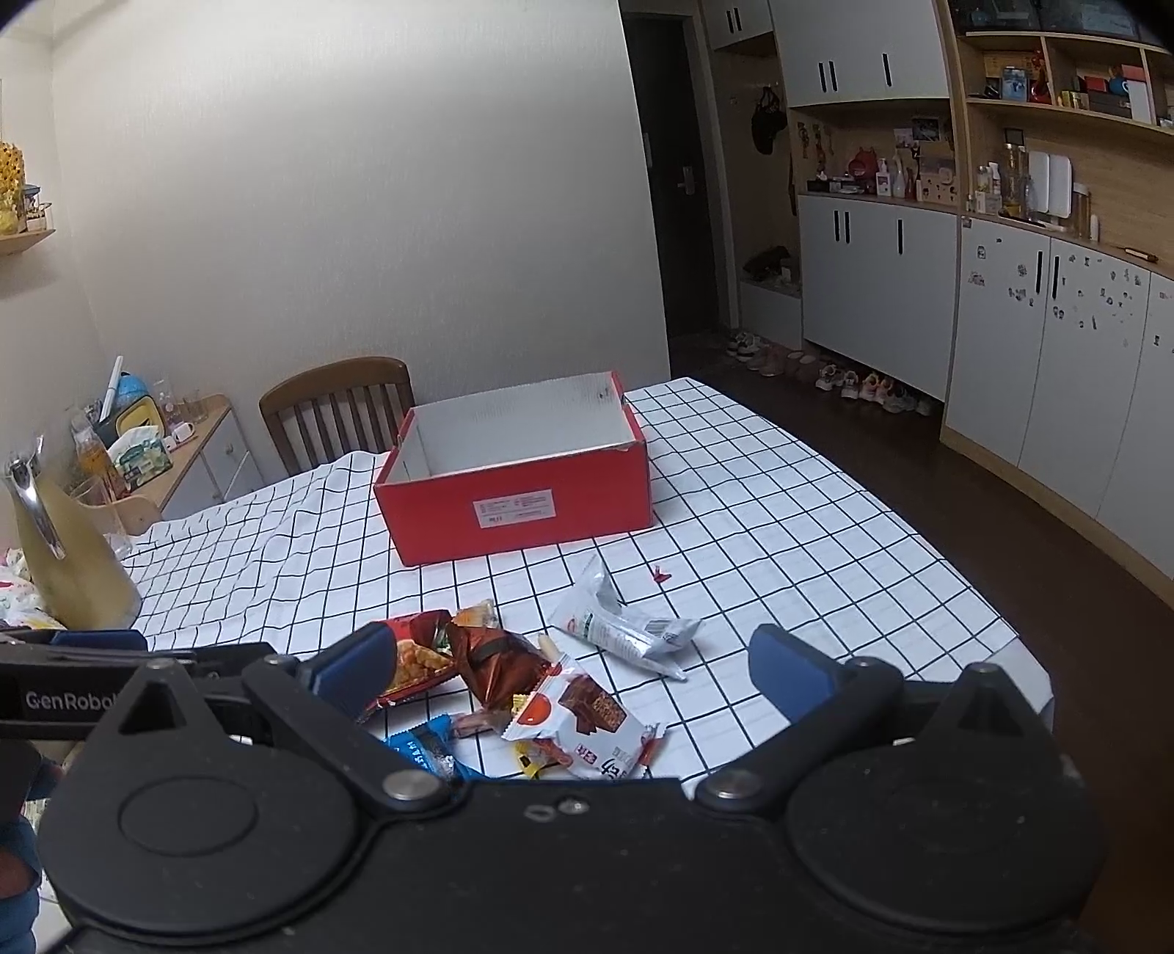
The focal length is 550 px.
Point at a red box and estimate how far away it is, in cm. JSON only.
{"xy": [548, 461], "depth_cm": 52.1}
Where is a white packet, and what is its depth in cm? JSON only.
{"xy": [593, 614], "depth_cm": 43.8}
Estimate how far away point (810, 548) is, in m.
0.510
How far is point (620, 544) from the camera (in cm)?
56.6
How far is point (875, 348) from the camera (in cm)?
215.9
